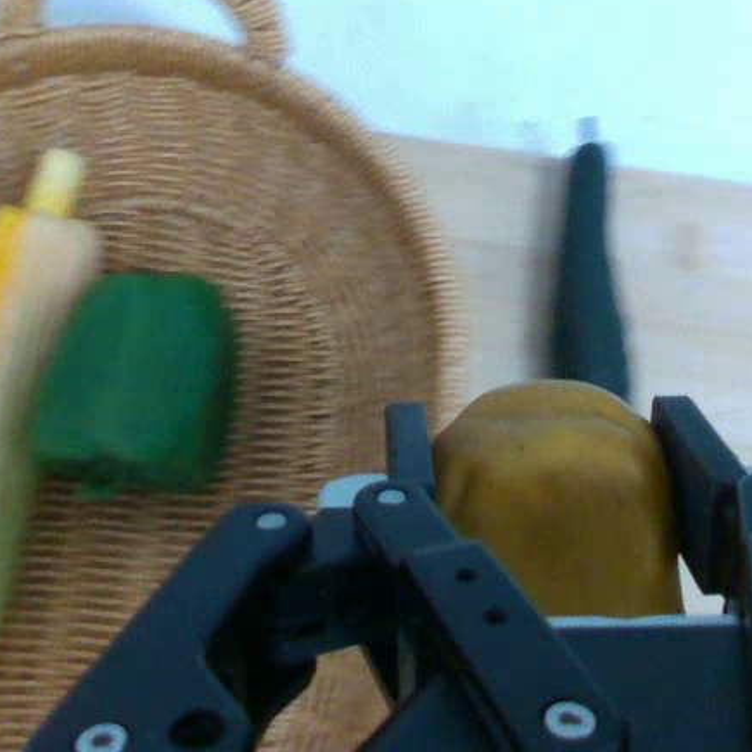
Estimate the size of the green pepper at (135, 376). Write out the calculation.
Physical span ≈ 7.8 cm
Opposite edges: (130, 485), (141, 274)
Apparent span = √((141 − 130)² + (485 − 274)²) = 211 px
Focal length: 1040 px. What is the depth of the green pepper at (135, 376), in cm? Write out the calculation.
Depth = focal length × physical span ÷ apparent span = 1040 × 7.8 ÷ 211 = 38.4 cm
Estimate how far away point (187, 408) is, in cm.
37.1
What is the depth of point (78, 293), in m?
0.40
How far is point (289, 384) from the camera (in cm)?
43.2
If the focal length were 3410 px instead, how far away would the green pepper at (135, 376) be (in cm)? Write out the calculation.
Depth = focal length × physical span ÷ apparent span = 3410 × 7.8 ÷ 211 = 126.1 cm
